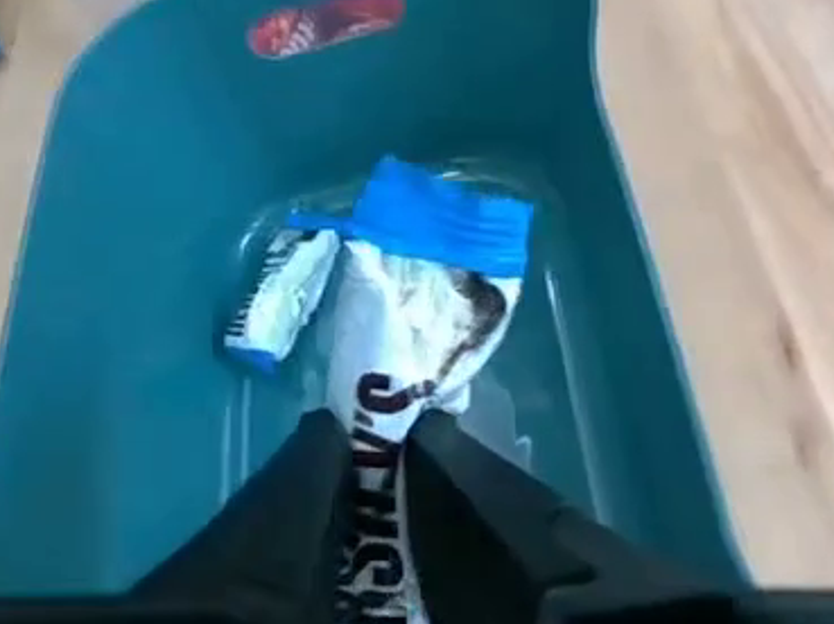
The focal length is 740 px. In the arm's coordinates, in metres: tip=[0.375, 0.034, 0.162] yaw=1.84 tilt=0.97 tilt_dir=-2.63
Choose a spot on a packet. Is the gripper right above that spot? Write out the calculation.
Packet: pixel (392, 319)
Where the gripper would land: (383, 442)
Gap right in the picture ~ 0.004 m
Gap up in the picture ~ 0.017 m
Picture right, in the arm's axes = (cos(yaw), sin(yaw)) = (cos(1.84), sin(1.84)) = (-0.266, 0.964)
Picture up, in the arm's axes = (-sin(yaw), cos(yaw)) = (-0.964, -0.266)
Move = gap right * picture right + gap up * picture up = 0.004 * (-0.266, 0.964) + 0.017 * (-0.964, -0.266) = (-0.017, -0.001) m
Target = tip + move = (0.375, 0.034) + (-0.017, -0.001) = (0.358, 0.033) m
Length of the move = sqrt((-0.017)**2 + (-0.001)**2) = 0.017 m
Lined up (within 0.02 m)? 0.017 < 0.02, so yes
